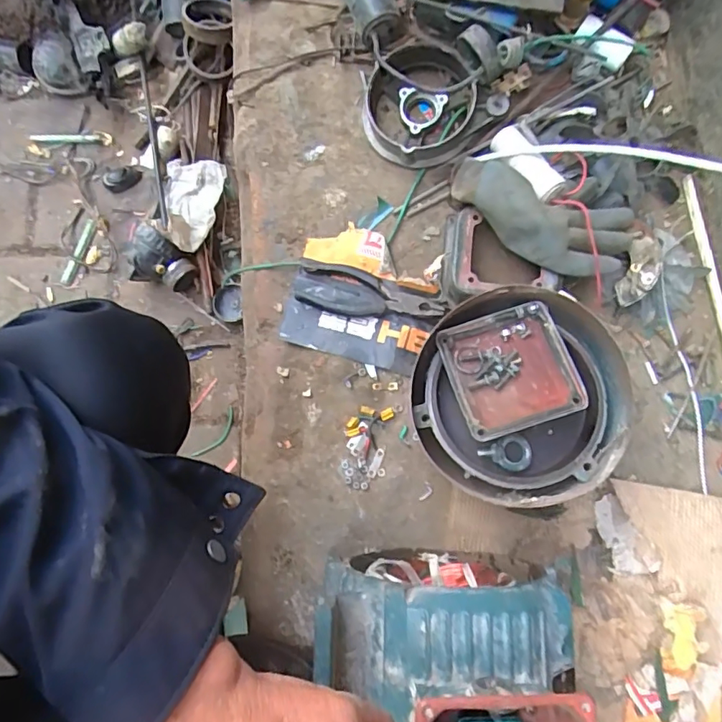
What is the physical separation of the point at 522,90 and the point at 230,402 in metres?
0.54

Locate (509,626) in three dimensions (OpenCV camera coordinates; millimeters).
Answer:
(100, 178, 349)

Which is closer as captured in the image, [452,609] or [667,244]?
[452,609]

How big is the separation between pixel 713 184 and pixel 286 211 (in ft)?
1.56

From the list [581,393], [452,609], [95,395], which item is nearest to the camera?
[95,395]

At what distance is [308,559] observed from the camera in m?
0.54

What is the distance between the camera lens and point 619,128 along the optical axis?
0.59 metres

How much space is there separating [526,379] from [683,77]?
41.5 cm

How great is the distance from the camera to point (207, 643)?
0.24 m

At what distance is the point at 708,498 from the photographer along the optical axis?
0.53 m

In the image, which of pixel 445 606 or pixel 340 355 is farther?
pixel 340 355

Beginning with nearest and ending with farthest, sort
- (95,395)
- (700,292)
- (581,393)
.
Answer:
(95,395) → (581,393) → (700,292)

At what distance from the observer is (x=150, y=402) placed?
329 mm

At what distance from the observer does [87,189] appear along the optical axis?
2.663 ft

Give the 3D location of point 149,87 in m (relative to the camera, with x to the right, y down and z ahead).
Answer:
(-0.347, -0.448, 0.853)

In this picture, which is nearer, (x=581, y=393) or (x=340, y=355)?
(x=581, y=393)

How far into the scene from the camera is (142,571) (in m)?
0.24

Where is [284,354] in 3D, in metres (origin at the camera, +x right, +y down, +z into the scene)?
(-0.087, -0.008, 0.594)

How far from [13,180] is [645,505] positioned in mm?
991

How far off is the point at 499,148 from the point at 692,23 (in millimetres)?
256

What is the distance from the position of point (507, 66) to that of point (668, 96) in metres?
0.21

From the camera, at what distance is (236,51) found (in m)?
0.70

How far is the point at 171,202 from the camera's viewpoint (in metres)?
0.77
